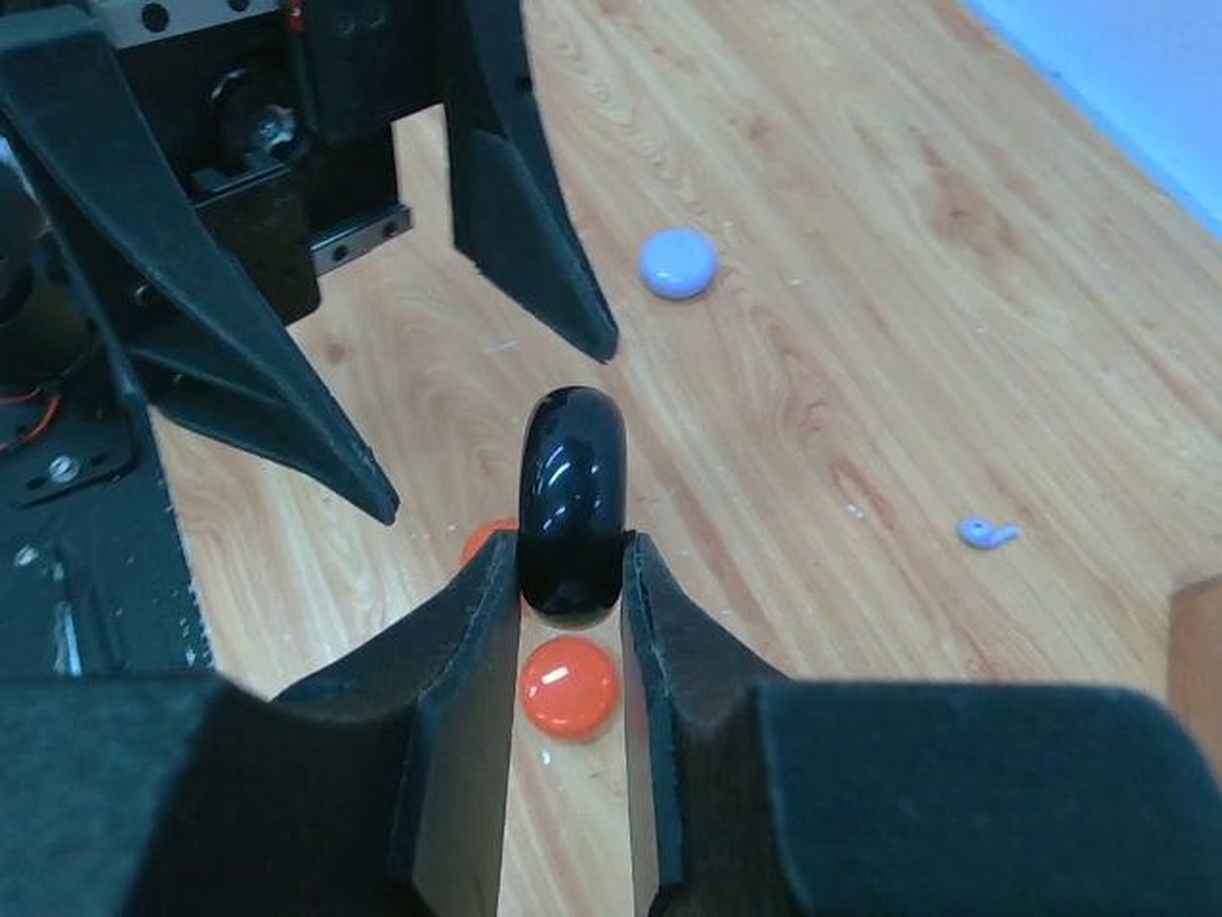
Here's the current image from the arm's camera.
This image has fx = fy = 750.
**Question:** Is the lilac disc at (676, 258) narrow enough to fit between gripper fingers opened all the way to 2 cm?
A. Yes B. No
**Answer:** B

**Question:** Toward the lilac disc at (676, 258) in the image: is the round orange disc at (569, 679) moved up or down?
A. down B. up
**Answer:** B

